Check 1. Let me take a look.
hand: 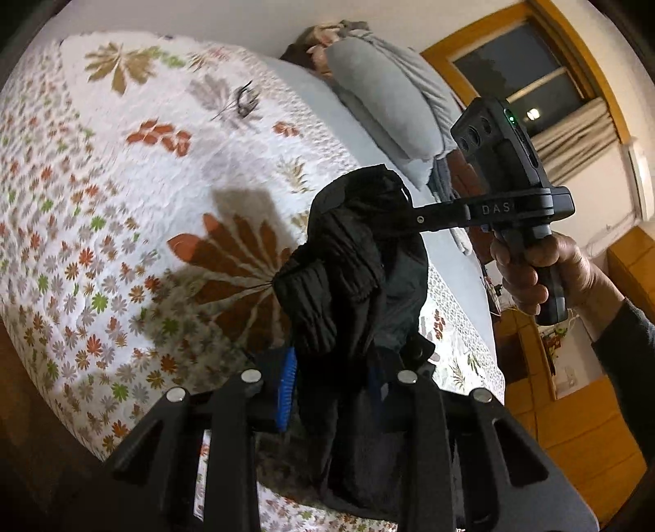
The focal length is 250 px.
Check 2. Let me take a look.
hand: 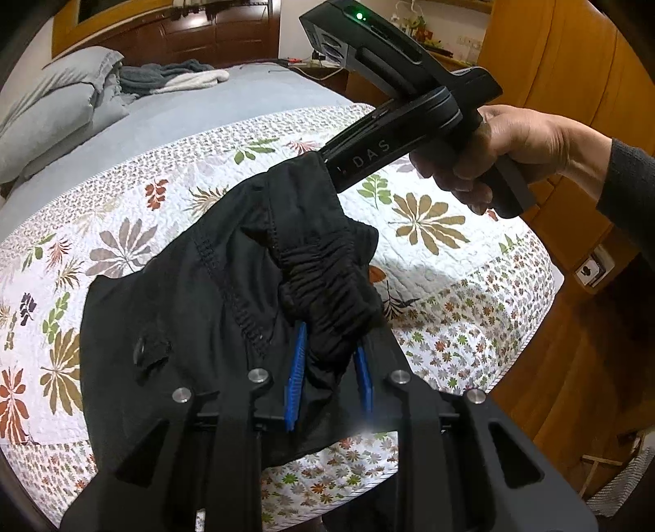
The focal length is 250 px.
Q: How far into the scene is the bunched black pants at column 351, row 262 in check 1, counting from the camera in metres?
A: Around 0.123 m
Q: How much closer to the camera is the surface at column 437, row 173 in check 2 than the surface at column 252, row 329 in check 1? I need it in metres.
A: 0.058 m
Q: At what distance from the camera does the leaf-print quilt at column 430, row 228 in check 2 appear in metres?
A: Around 0.375 m
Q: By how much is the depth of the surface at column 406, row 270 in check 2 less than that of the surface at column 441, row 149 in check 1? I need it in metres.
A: 0.656 m
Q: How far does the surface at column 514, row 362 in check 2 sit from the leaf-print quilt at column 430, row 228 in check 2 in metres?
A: Around 0.246 m
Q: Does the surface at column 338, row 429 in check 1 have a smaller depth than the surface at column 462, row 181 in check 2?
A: Yes
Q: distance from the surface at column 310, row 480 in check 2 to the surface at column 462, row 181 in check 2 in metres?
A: Around 0.290 m
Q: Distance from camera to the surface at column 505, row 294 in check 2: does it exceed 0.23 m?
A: Yes
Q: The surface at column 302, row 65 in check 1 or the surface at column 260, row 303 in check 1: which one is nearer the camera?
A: The surface at column 260, row 303 in check 1
